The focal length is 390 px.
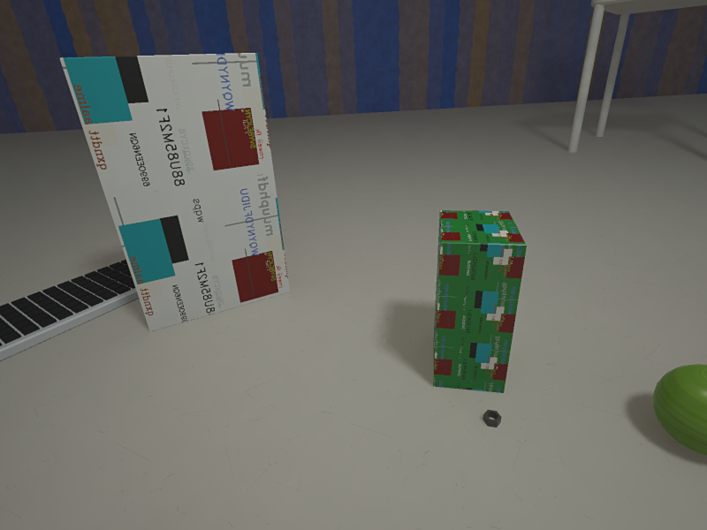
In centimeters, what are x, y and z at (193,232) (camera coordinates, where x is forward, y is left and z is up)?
(47.3, 19.2, 3.9)

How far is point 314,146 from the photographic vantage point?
175.6cm

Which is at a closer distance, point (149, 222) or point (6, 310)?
point (149, 222)

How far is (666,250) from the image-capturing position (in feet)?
2.07

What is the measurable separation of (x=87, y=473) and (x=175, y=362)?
135mm

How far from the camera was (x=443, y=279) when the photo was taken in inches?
13.04

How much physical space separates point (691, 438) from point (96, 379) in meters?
0.54

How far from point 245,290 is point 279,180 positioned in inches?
28.57

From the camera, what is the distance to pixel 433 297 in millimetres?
536

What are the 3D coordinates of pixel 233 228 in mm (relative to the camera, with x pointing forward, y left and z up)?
(494, 150, 46)

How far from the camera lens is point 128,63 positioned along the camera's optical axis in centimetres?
38.5

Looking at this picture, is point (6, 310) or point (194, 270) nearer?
point (194, 270)

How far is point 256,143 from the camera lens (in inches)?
18.48

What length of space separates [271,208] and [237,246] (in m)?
0.07

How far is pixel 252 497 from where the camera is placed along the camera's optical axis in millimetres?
291

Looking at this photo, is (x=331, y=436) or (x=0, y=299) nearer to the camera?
(x=331, y=436)

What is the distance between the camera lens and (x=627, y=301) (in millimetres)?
503

